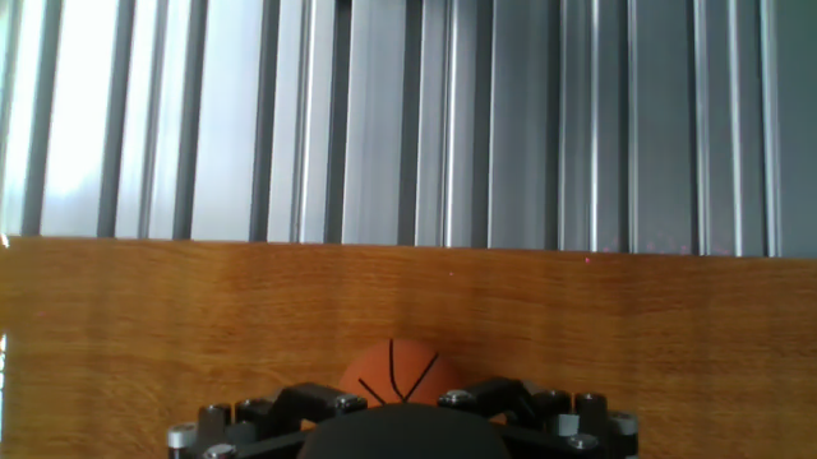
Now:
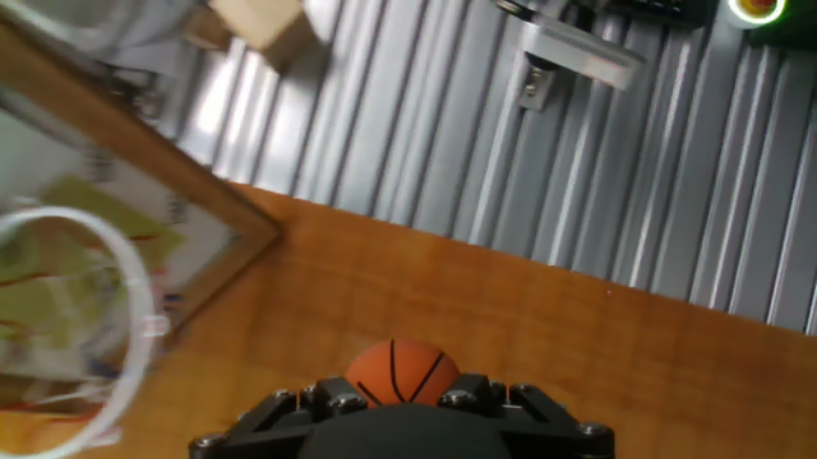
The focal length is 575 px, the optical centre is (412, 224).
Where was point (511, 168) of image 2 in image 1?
[344, 103]
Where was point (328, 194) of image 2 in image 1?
[24, 215]
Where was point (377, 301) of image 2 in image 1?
[146, 387]
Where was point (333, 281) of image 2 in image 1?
[59, 367]
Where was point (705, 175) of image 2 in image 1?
[672, 46]
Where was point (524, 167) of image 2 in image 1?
[365, 96]
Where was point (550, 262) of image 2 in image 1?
[443, 245]
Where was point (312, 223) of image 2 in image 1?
[3, 275]
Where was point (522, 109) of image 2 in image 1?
[343, 0]
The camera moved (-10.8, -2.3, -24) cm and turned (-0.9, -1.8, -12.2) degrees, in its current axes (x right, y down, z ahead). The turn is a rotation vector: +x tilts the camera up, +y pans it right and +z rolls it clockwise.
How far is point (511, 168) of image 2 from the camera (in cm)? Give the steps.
Match in image 1: (344, 103)
Lens distortion: small
With the camera's turn undone = (344, 103) rotated by (0.9, 1.8, 12.2) degrees = (390, 84)
Disparity in x = 390 - 511 = -121 px
Pixels from centre = 390 - 412 = -22 px
Depth = (focal length * move right - pixels from centre * move ahead) / disparity = (575 * (-10.8) - (-22) * (-24)) / (-121) = (-6210 - 528) / (-121) = -6738 / (-121) = 55.7 cm
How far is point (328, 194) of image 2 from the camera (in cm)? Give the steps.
Match in image 1: (24, 215)
Lens distortion: small
With the camera's turn undone = (24, 215) rotated by (0.9, 1.8, 12.2) degrees = (60, 128)
Disparity in x = 60 - 328 = -268 px
Pixels from centre = 60 - 412 = -352 px
Depth = (focal length * move right - pixels from centre * move ahead) / disparity = (575 * (-10.8) - (-352) * (-24)) / (-268) = (-6210 - 8448) / (-268) = -14658 / (-268) = 54.7 cm
